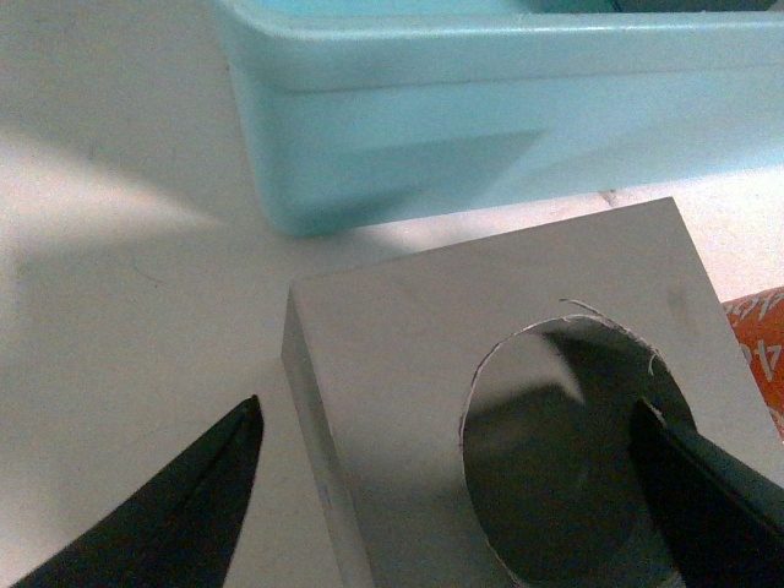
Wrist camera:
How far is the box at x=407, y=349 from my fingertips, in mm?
23
